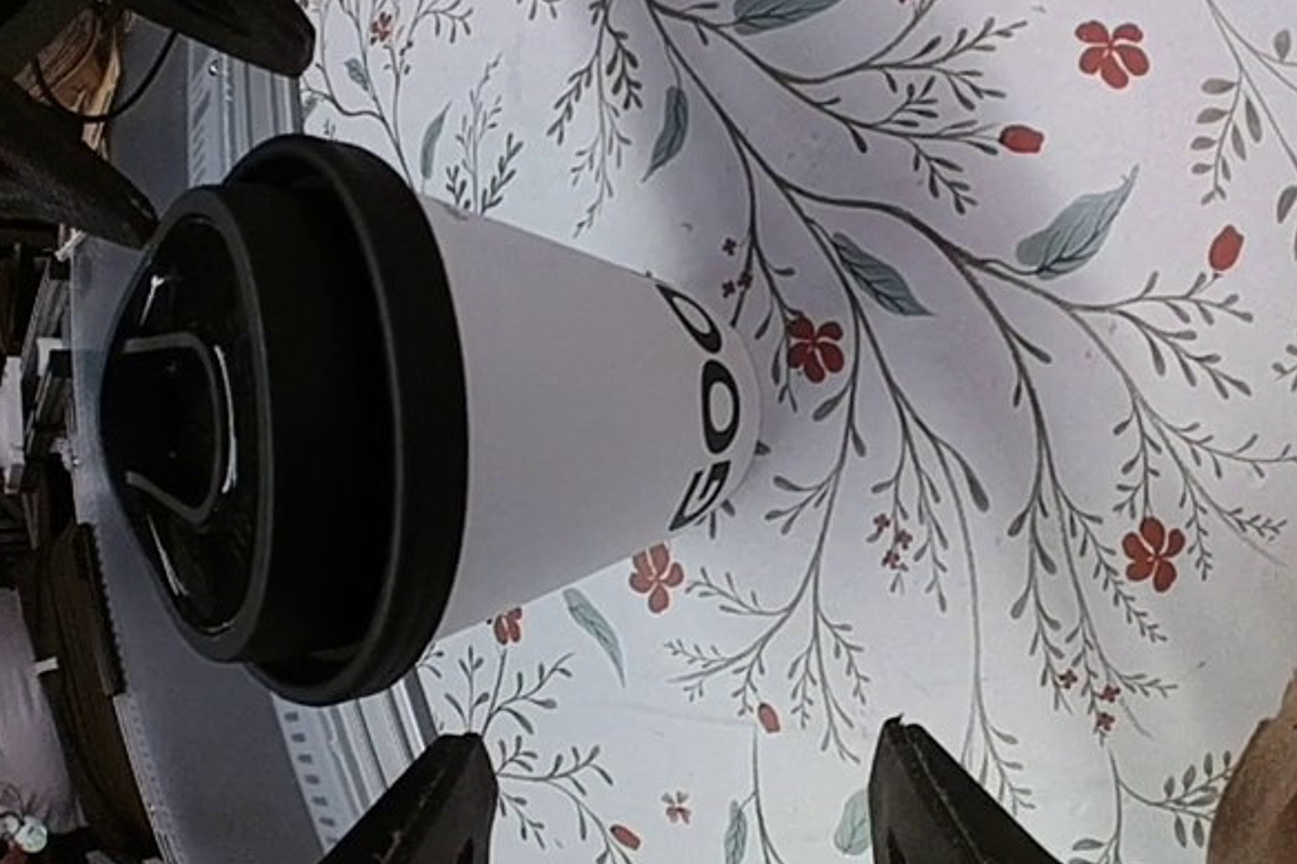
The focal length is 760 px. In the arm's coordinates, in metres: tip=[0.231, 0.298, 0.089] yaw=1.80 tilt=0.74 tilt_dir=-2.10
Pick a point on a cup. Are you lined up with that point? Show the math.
Cup: pixel (394, 414)
Going straight down, the gripper lands at: (877, 622)
Offset right in the picture ~ -0.016 m
Offset up in the picture ~ 0.049 m
Picture right, in the arm's axes = (cos(yaw), sin(yaw)) = (cos(1.80), sin(1.80)) = (-0.227, 0.974)
Picture up, in the arm's axes = (-sin(yaw), cos(yaw)) = (-0.974, -0.227)
Move = offset right * picture right + offset up * picture up = -0.016 * (-0.227, 0.974) + 0.049 * (-0.974, -0.227) = (-0.044, -0.027) m
New position = tip + move = (0.231, 0.298) + (-0.044, -0.027) = (0.187, 0.271) m
Distance to move = sqrt((-0.044)**2 + (-0.027)**2) = 0.052 m
Lined up (within 0.02 m)? 0.052 >= 0.02, so no
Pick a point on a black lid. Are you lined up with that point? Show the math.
Black lid: pixel (287, 385)
Going straight down, the gripper lands at: (877, 622)
Offset right in the picture ~ -0.026 m
Offset up in the picture ~ 0.052 m
Picture right, in the arm's axes = (cos(yaw), sin(yaw)) = (cos(1.80), sin(1.80)) = (-0.227, 0.974)
Picture up, in the arm's axes = (-sin(yaw), cos(yaw)) = (-0.974, -0.227)
Move = offset right * picture right + offset up * picture up = -0.026 * (-0.227, 0.974) + 0.052 * (-0.974, -0.227) = (-0.045, -0.037) m
New position = tip + move = (0.231, 0.298) + (-0.045, -0.037) = (0.186, 0.261) m
Distance to move = sqrt((-0.045)**2 + (-0.037)**2) = 0.058 m
Lined up (within 0.02 m)? 0.058 >= 0.02, so no
